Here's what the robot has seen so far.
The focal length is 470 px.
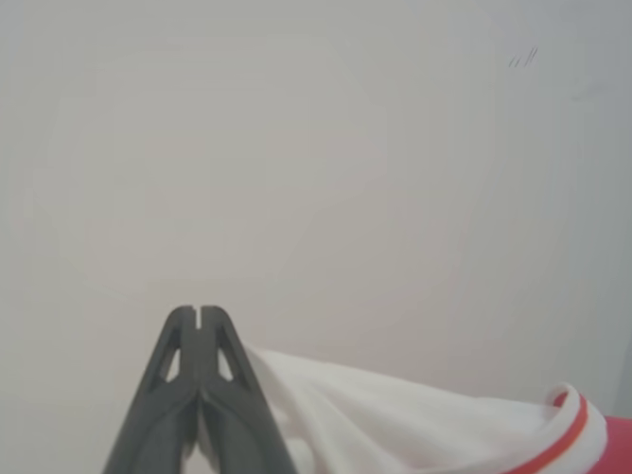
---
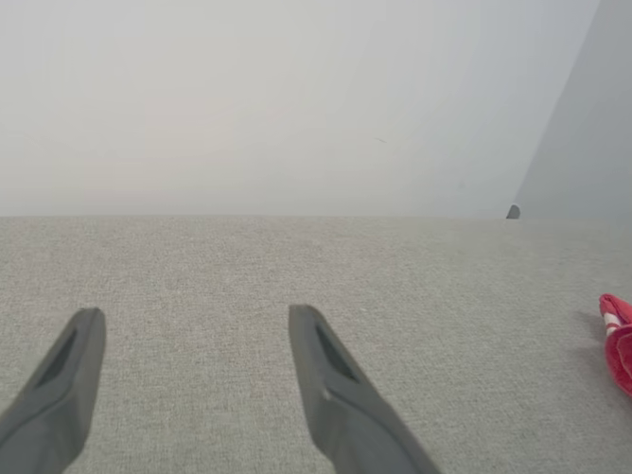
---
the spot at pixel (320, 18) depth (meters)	0.62
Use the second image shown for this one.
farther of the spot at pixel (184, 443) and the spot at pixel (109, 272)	spot at pixel (109, 272)
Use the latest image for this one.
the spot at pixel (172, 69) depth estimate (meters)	0.60
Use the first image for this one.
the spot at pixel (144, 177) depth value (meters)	0.39
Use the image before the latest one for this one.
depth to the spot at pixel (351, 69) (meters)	0.45
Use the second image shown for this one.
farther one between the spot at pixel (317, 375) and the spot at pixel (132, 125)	spot at pixel (132, 125)
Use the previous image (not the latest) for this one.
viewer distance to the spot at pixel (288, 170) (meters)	0.44
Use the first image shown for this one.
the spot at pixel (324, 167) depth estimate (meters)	0.45
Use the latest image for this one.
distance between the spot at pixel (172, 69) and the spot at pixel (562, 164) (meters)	0.67
